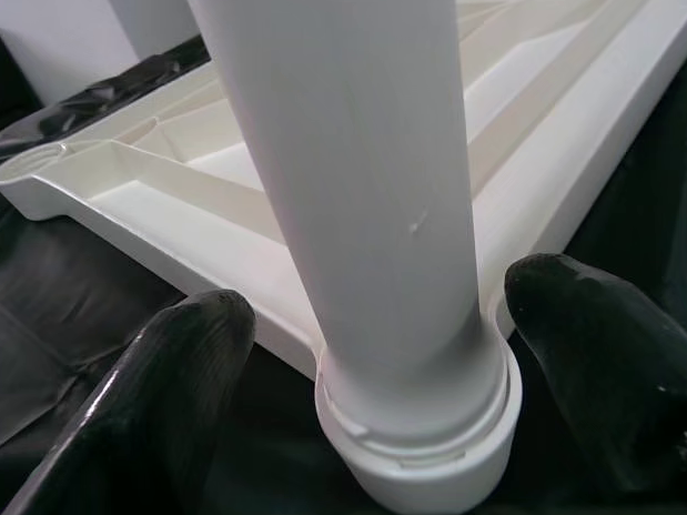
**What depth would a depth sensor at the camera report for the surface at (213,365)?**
Approx. 3.1 in.

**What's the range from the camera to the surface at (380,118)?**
Approx. 2.4 in.

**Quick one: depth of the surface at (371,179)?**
Approx. 2.5 in.

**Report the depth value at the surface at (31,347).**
Approx. 8.4 in.

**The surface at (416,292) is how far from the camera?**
Approx. 2.9 in.

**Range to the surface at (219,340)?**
Approx. 3.2 in.

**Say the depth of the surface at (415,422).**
Approx. 3.4 in.

